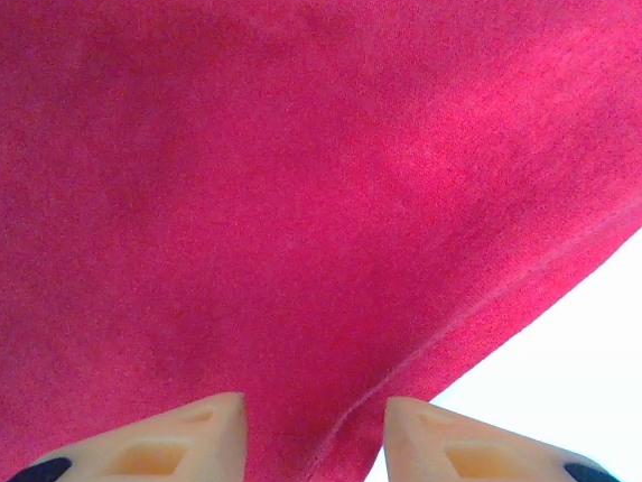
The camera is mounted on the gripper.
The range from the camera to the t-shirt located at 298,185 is 10.8 centimeters.
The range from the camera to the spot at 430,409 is 8.3 centimeters.
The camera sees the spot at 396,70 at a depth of 10.1 centimeters.
